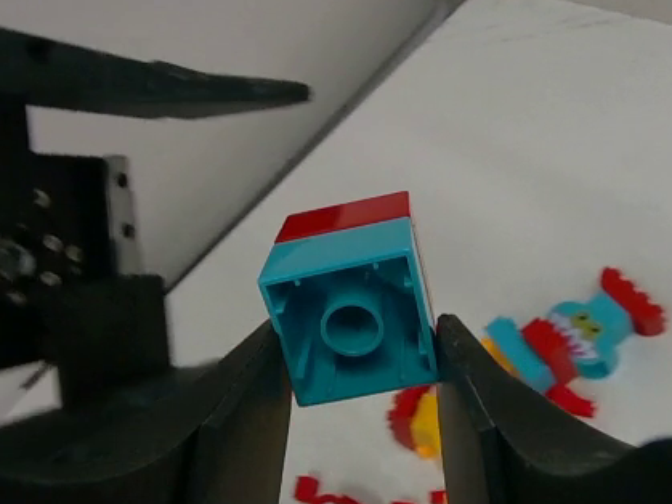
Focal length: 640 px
Euclidean the surface at column 632, row 204–the surface at column 619, row 321: 13.9 centimeters
the surface at column 214, row 103 or the surface at column 566, row 254 nearer camera: the surface at column 214, row 103
measured distance the surface at column 311, row 82 to the surface at column 214, row 103: 70.6 centimeters
camera depth of the surface at column 311, row 82: 89.2 centimeters
nearer of the surface at column 632, row 204 and the surface at column 619, row 321: the surface at column 619, row 321
